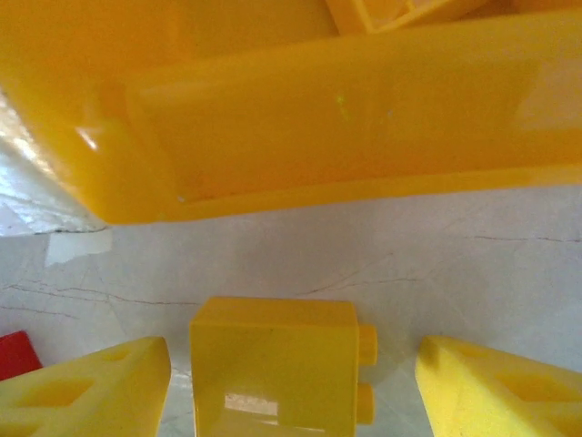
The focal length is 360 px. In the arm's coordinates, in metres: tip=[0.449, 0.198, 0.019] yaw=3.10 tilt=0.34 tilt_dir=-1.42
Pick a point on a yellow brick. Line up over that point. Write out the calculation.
Yellow brick: pixel (273, 364)
Spot straight below the gripper: (292, 354)
Gap right in the picture ≈ -0.003 m
Gap up in the picture ≈ 0.004 m
Picture right, in the arm's axes = (cos(yaw), sin(yaw)) = (cos(3.10), sin(3.10)) = (-0.999, 0.042)
Picture up, in the arm's axes = (-sin(yaw), cos(yaw)) = (-0.042, -0.999)
Move = gap right · picture right + gap up · picture up = -0.003 · (-0.999, 0.042) + 0.004 · (-0.042, -0.999) = (0.003, -0.004) m
Target = tip + move = (0.449, 0.198) + (0.003, -0.004) = (0.452, 0.194) m
Distance to move = √(0.003² + (-0.004)²) = 0.005 m
Already lined up (within 0.02 m)? 0.005 < 0.02, so yes
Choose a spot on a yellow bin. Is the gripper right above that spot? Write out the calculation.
Yellow bin: pixel (318, 118)
Spot straight below the gripper: (292, 354)
Gap right in the picture ≈ 0.007 m
Gap up in the picture ≈ 0.053 m
Picture right, in the arm's axes = (cos(yaw), sin(yaw)) = (cos(3.10), sin(3.10)) = (-0.999, 0.042)
Picture up, in the arm's axes = (-sin(yaw), cos(yaw)) = (-0.042, -0.999)
Move = gap right · picture right + gap up · picture up = 0.007 · (-0.999, 0.042) + 0.053 · (-0.042, -0.999) = (-0.009, -0.053) m
Target = tip + move = (0.449, 0.198) + (-0.009, -0.053) = (0.440, 0.145) m
Distance to move = √((-0.009)² + (-0.053)²) = 0.054 m
Lined up (within 0.02 m)? 0.054 ≥ 0.02, so no
